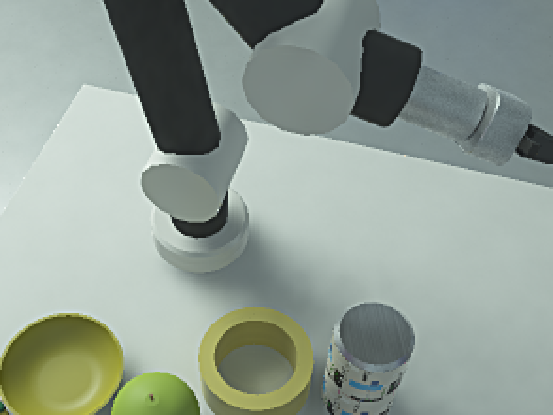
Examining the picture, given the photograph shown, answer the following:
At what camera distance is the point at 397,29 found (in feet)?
7.253

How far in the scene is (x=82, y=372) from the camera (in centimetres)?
70.7

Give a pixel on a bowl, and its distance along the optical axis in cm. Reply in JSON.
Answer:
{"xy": [59, 370], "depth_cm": 70.7}

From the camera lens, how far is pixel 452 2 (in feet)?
7.519

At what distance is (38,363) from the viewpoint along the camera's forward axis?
0.711 m

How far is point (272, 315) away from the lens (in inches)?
27.77

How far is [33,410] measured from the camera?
2.210ft

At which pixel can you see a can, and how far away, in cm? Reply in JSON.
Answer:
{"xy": [367, 363], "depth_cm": 59.7}

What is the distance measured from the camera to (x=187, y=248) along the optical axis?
767 millimetres

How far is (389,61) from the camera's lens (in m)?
0.537
